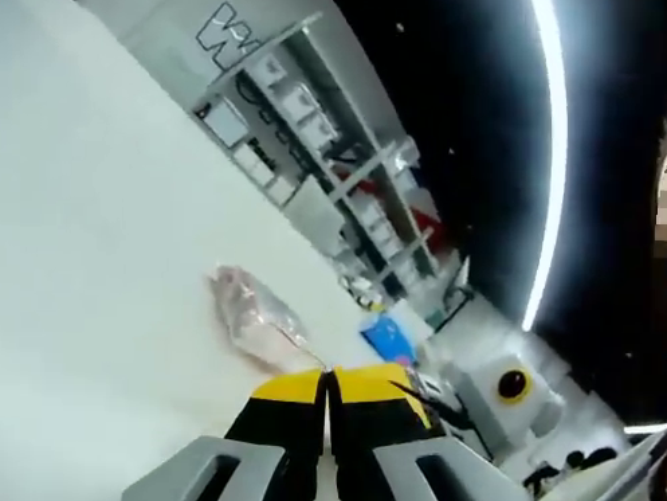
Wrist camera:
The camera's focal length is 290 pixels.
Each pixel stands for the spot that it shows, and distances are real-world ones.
As the crow flies, the point at <244, 89> to the point at <360, 50> is 1.4 metres.
From where the picture was taken, the point at <321, 24> is about 2.3 metres away.
The distance separating the point at <305, 184> and the point at <407, 188> is roughly 2.2 metres.
From the camera's viewpoint, the closer of the point at <305, 184> and the point at <360, 50> is the point at <305, 184>.
Between the point at <244, 89> and the point at <407, 188>, the one that lies farther from the camera is the point at <407, 188>.
The point at <522, 263> appears at a camera distance of 3.5 metres.
Straight-line distance, the point at <418, 293> to the point at <321, 24>: 3.9 metres.
Seen from the camera, the point at <418, 293> lies at a depth of 4.3 metres.
